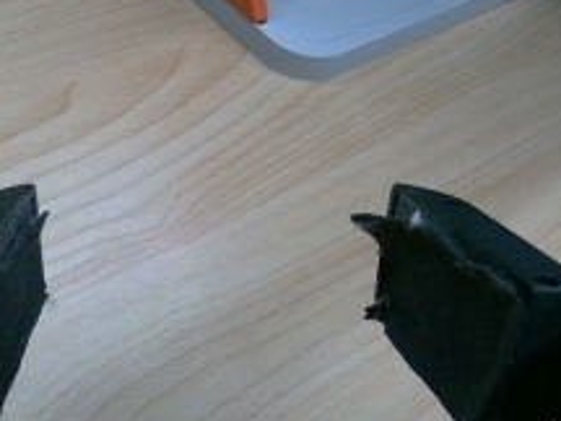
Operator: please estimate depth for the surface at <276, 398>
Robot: The distance between the lens and the surface at <276, 398> is 16cm.
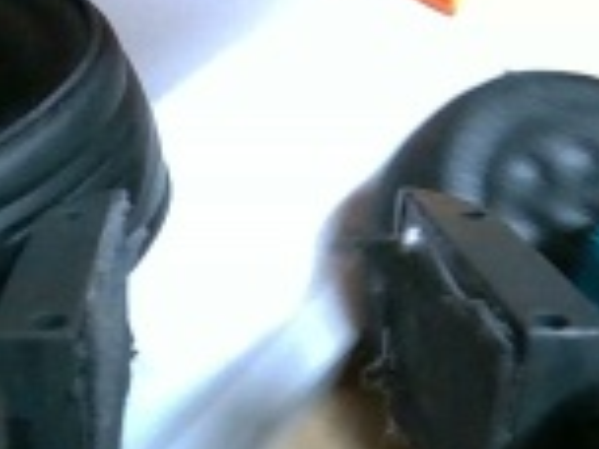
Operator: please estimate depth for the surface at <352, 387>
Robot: The distance between the lens and the surface at <352, 387> is 14cm.
